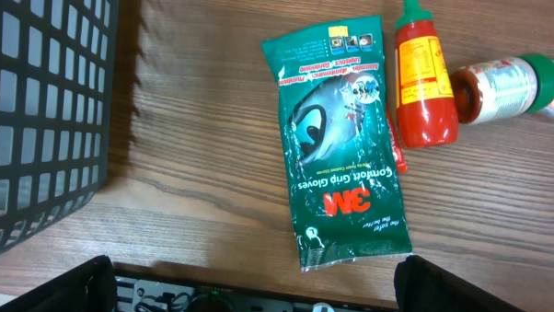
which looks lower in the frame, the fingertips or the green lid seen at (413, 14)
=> The fingertips
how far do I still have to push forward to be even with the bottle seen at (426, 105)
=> 24.7 centimetres
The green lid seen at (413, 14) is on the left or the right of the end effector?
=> Right
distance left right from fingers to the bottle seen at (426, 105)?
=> 18.0 centimetres right
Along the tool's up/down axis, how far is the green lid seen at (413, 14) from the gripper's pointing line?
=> 7.9 centimetres up
